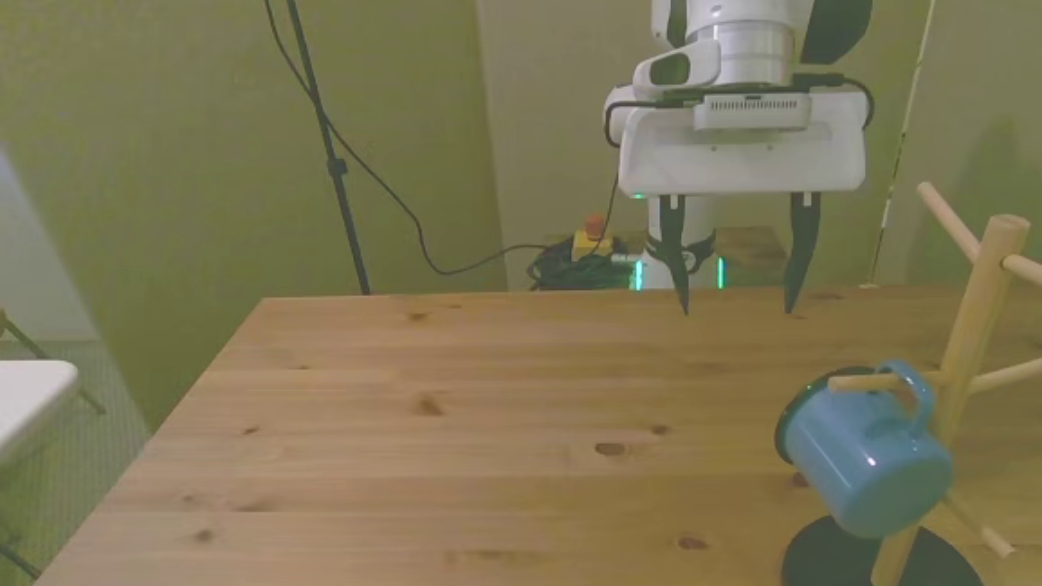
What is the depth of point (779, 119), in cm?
57.7
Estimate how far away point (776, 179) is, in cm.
58.0
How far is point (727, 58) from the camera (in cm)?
54.9
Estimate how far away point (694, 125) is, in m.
0.582
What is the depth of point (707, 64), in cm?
55.4
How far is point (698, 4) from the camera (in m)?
0.567
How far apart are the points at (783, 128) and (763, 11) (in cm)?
8.9
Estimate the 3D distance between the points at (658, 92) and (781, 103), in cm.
9.9
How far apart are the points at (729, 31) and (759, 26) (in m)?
0.023
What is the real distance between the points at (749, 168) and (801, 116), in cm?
5.7
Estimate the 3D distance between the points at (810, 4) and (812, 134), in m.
0.132
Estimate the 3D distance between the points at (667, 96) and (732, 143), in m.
0.065
